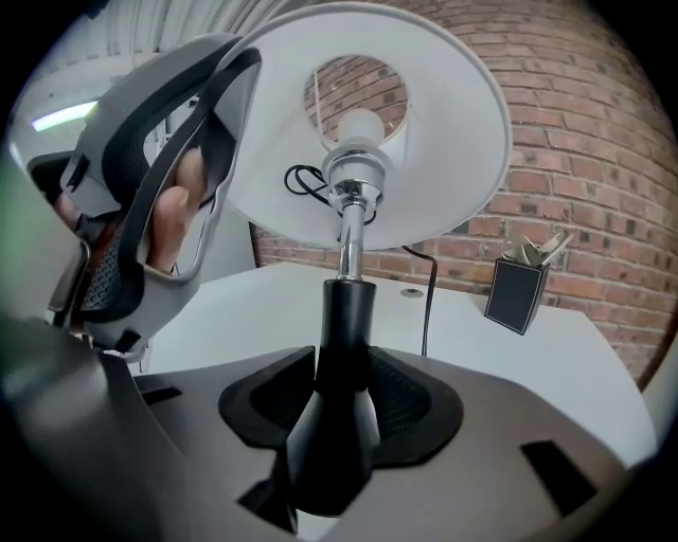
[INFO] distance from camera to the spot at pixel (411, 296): 37 cm
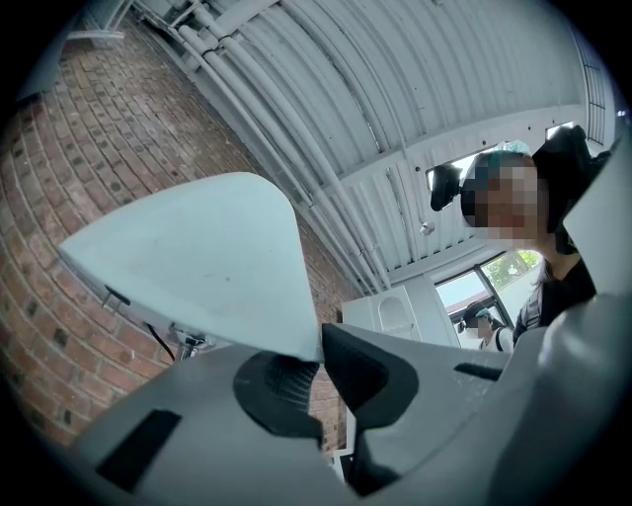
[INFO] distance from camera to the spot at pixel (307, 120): 112 cm
